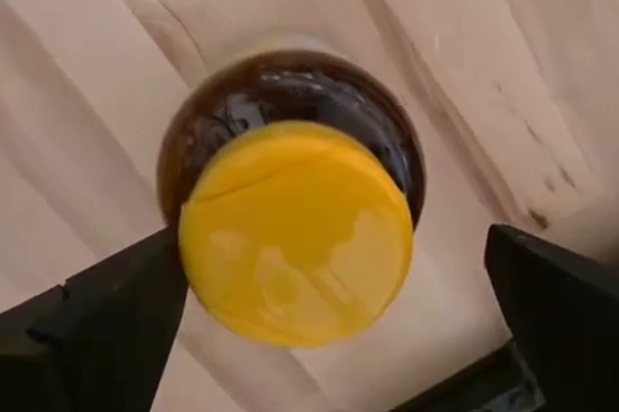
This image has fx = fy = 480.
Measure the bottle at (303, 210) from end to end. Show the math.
Real span: about 6.9 cm
Opposite edges: (246, 59), (350, 335)
Span in the image = sqrt((350 - 246)^2 + (335 - 59)^2) = 295 px
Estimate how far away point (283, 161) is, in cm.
8.9
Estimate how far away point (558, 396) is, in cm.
8.3
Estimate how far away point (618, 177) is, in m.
0.241
